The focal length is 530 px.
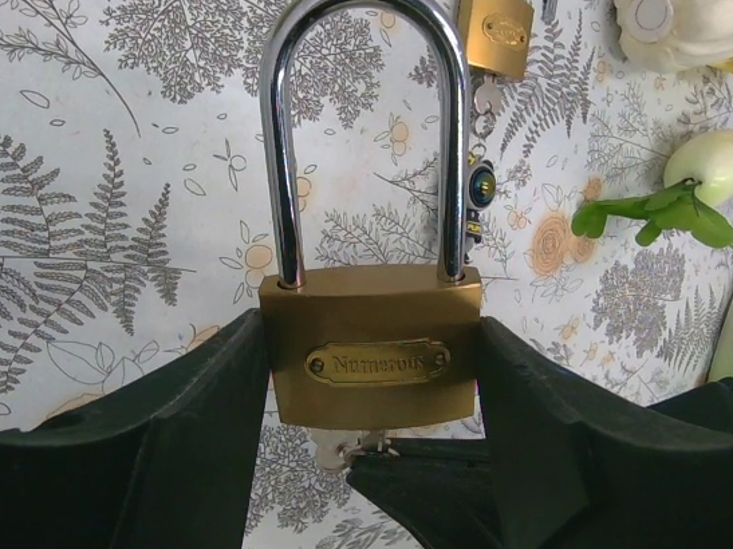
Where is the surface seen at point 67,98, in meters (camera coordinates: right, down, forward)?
(-0.102, -0.060, 0.178)

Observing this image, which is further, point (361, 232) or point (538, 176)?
point (538, 176)

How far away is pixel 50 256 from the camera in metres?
0.186

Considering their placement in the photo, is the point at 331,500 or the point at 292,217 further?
the point at 331,500

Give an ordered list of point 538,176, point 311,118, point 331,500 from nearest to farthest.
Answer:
1. point 311,118
2. point 331,500
3. point 538,176

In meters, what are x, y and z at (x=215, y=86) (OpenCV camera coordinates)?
(-0.059, -0.074, 0.205)

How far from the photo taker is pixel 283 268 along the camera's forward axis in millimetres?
131

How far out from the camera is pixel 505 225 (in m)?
0.325

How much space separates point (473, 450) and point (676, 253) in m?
0.397

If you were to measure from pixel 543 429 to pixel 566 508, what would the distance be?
0.045 feet

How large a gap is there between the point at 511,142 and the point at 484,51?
0.065m

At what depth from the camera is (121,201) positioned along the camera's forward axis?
7.70 inches

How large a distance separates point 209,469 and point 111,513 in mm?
36

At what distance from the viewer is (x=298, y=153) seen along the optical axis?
0.232 metres

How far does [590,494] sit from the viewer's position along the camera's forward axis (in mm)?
70

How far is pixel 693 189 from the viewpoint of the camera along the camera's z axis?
1.214 feet

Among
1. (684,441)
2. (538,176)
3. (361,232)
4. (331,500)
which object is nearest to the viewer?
(684,441)

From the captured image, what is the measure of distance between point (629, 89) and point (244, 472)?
37.5 cm

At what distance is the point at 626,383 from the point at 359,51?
0.390 metres

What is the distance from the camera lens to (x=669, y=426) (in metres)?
0.074

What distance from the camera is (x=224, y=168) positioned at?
0.215 metres

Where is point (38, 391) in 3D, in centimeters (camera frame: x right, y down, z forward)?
(-12.0, 4.3, 19.4)

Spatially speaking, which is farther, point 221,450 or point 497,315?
point 497,315
